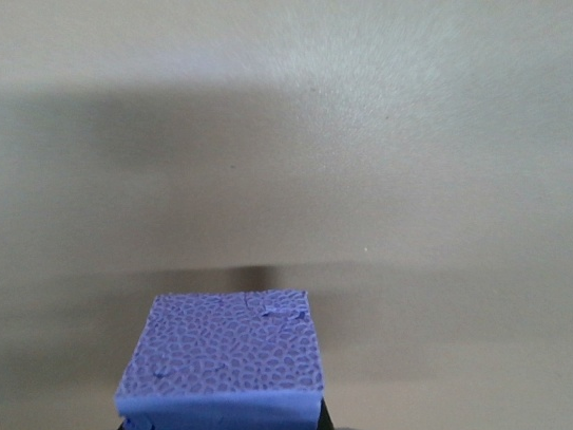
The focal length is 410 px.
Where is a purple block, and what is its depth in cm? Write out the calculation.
Pixel: (218, 396)
Opposite edges: (115, 396), (322, 387)
Apparent span = sqrt((322 - 115)**2 + (396 - 387)**2) = 207 px
True span ~ 5.7 cm
Depth = focal length * true span / apparent span = 410 * 5.7 / 207 = 11.3 cm
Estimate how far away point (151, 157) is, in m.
0.174
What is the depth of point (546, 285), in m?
0.196
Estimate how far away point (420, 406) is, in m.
0.221
